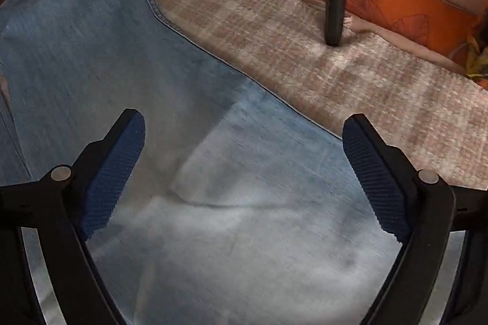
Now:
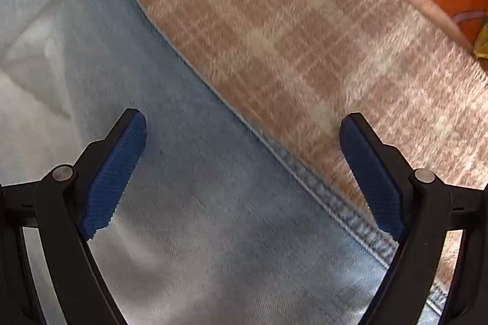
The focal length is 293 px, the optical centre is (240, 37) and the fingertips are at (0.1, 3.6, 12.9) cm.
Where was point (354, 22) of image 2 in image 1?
[394, 83]
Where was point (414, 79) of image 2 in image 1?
[438, 103]
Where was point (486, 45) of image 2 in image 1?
[473, 67]
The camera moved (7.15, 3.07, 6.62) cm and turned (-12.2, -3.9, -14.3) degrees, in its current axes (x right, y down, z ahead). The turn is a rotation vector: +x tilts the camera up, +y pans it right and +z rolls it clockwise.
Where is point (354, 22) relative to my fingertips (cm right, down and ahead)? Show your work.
In image 1: (394, 83)
Lens distortion: too large to triangulate
Depth by eye ≈ 13.5 cm
Right of the camera ≈ 5.6 cm
Down from the camera ≈ -0.7 cm
Offset = (right, down, depth) − fingertips = (5.6, -0.7, 13.5) − (0.1, 3.6, 12.9) = (5.5, -4.3, 0.6) cm
Between the fingers? no
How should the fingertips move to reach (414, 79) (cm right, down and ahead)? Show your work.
In image 1: (438, 103)
Lens distortion: too large to triangulate
Depth by eye ≈ 12.0 cm
Right of the camera ≈ 8.3 cm
Down from the camera ≈ 2.0 cm
Offset = (right, down, depth) − fingertips = (8.3, 2.0, 12.0) − (0.1, 3.6, 12.9) = (8.2, -1.6, -0.9) cm
Between the fingers? no
